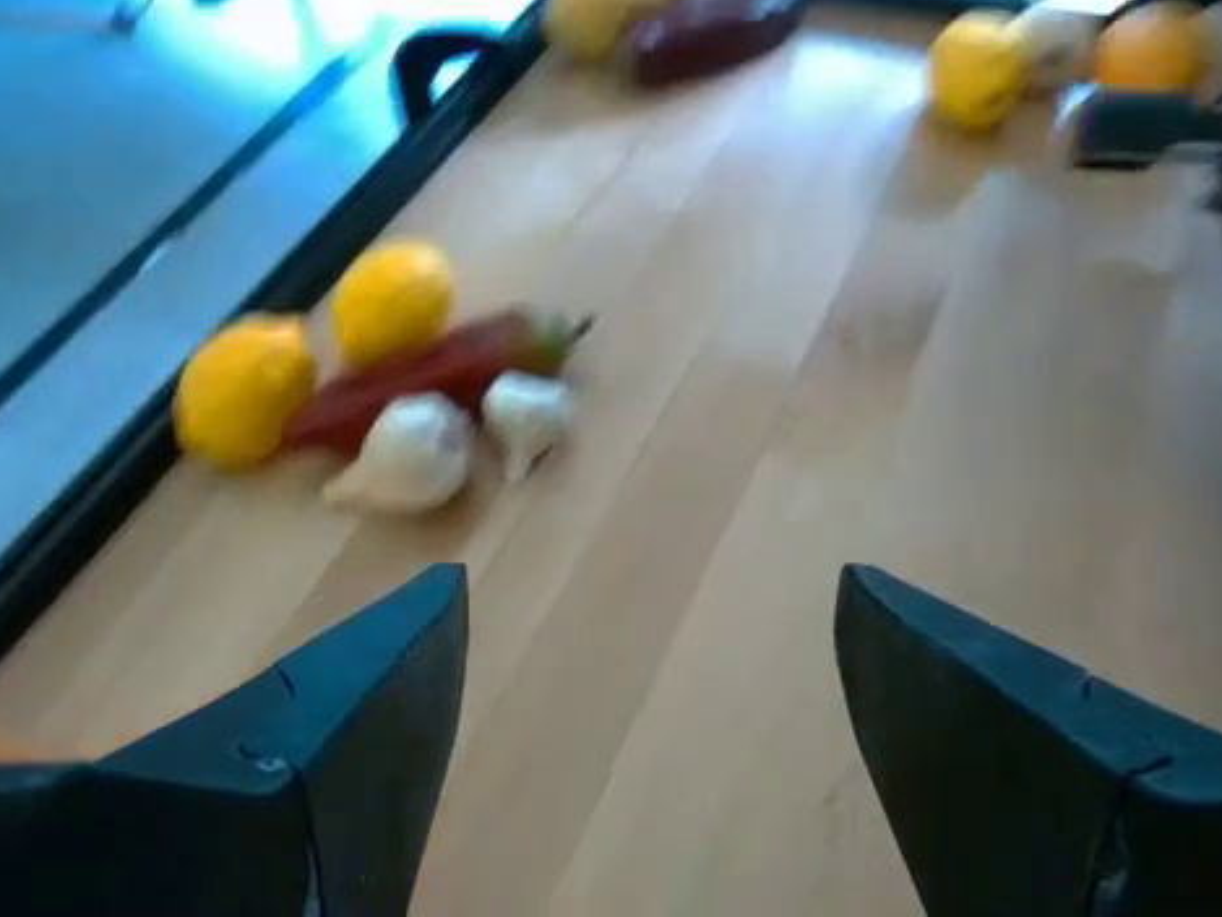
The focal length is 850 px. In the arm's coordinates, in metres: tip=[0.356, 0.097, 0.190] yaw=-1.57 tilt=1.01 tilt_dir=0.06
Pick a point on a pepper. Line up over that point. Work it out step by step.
Pepper: at (525, 339)
Spot straight below the gripper: (676, 896)
Gap right in the image ≈ -0.051 m
Gap up in the image ≈ 0.211 m
Image right, in the arm's axes = (cos(yaw), sin(yaw)) = (cos(-1.57), sin(-1.57)) = (0.001, -1.000)
Image up, in the arm's axes = (-sin(yaw), cos(yaw)) = (1.000, 0.001)
Move = gap right × image right + gap up × image up = -0.051 × (0.001, -1.000) + 0.211 × (1.000, 0.001) = (0.211, 0.051) m
New position = tip + move = (0.356, 0.097) + (0.211, 0.051) = (0.567, 0.148) m
Length of the move = √(0.211² + 0.051²) = 0.217 m
Lined up before moving (within 0.02 m)? 0.217 ≥ 0.02, so no
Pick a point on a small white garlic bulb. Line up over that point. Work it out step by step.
Small white garlic bulb: at (530, 399)
Spot straight below the gripper: (676, 896)
Gap right in the image ≈ -0.048 m
Gap up in the image ≈ 0.179 m
Image right, in the arm's axes = (cos(yaw), sin(yaw)) = (cos(-1.57), sin(-1.57)) = (0.001, -1.000)
Image up, in the arm's axes = (-sin(yaw), cos(yaw)) = (1.000, 0.001)
Move = gap right × image right + gap up × image up = -0.048 × (0.001, -1.000) + 0.179 × (1.000, 0.001) = (0.179, 0.048) m
New position = tip + move = (0.356, 0.097) + (0.179, 0.048) = (0.535, 0.145) m
Length of the move = √(0.179² + 0.048²) = 0.185 m
Lined up before moving (within 0.02 m)? 0.185 ≥ 0.02, so no
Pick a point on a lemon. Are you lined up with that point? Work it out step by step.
Lemon: at (251, 371)
Spot straight below the gripper: (676, 896)
Gap right in the image ≈ -0.166 m
Gap up in the image ≈ 0.194 m
Image right, in the arm's axes = (cos(yaw), sin(yaw)) = (cos(-1.57), sin(-1.57)) = (0.001, -1.000)
Image up, in the arm's axes = (-sin(yaw), cos(yaw)) = (1.000, 0.001)
Move = gap right × image right + gap up × image up = -0.166 × (0.001, -1.000) + 0.194 × (1.000, 0.001) = (0.194, 0.166) m
New position = tip + move = (0.356, 0.097) + (0.194, 0.166) = (0.550, 0.263) m
Length of the move = √(0.194² + 0.166²) = 0.255 m
Lined up (within 0.02 m)? 0.255 ≥ 0.02, so no
